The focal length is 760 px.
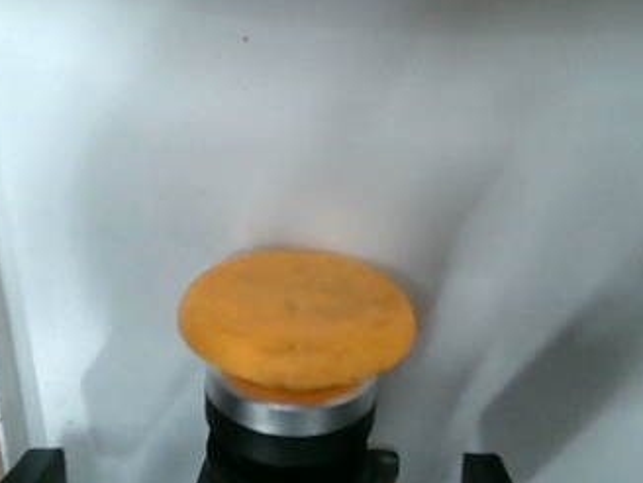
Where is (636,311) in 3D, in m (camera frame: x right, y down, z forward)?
(0.057, 0.013, 0.139)

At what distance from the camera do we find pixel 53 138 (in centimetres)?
13.4

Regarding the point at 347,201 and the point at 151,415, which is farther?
the point at 151,415

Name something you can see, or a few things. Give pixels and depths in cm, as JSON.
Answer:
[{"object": "button", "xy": [295, 321], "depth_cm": 11.9}]

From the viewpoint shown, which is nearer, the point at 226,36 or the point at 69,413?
the point at 226,36

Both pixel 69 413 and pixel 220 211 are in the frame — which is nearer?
pixel 220 211

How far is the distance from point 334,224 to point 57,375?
6.5 cm

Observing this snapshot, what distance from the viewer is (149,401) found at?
6.06 inches

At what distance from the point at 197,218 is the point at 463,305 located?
0.05 m

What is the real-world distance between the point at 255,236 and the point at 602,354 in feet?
0.23

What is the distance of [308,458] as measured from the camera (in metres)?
0.13

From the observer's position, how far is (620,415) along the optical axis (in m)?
0.15

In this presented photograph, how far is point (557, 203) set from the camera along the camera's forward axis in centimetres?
13.2

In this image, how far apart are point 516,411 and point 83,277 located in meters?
0.09

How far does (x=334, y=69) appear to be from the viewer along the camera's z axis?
0.411 ft

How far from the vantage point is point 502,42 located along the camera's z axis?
0.394 feet

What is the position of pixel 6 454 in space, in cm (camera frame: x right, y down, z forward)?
(-6.4, 4.3, 15.5)

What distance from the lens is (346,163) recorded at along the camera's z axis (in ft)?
0.43
